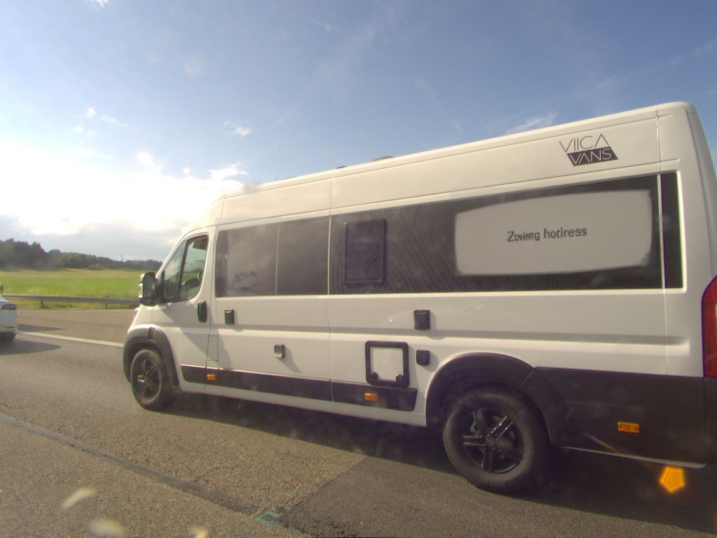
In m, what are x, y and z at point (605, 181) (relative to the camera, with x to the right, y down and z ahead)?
(1.56, -0.53, 2.79)

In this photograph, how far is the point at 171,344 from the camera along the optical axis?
16.1 feet

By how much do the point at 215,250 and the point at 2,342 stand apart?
9.64 m

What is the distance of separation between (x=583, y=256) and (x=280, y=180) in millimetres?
3102

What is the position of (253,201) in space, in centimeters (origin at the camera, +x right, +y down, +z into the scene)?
(-105, -65, 443)

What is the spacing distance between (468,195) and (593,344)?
1280 mm

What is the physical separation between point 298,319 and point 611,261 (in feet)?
8.17

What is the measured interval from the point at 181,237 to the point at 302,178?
5.87 ft

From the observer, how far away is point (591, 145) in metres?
2.87

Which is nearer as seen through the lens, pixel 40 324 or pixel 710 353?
pixel 710 353

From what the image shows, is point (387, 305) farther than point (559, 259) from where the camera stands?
Yes

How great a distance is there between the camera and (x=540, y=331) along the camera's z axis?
9.52 ft

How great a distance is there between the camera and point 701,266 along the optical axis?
2495 millimetres

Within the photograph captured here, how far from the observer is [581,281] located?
9.14ft

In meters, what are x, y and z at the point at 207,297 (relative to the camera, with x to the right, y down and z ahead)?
(-1.59, 0.29, 4.62)

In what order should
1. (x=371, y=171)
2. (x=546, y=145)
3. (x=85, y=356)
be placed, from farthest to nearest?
(x=85, y=356), (x=371, y=171), (x=546, y=145)

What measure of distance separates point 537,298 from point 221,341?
3072 millimetres

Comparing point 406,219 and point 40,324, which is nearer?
point 406,219

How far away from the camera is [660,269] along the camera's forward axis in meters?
2.56

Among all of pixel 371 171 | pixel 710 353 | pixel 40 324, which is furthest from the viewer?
pixel 40 324

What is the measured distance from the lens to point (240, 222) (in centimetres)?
447

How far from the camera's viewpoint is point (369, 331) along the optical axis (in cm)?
357

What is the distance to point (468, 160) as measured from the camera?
3279mm
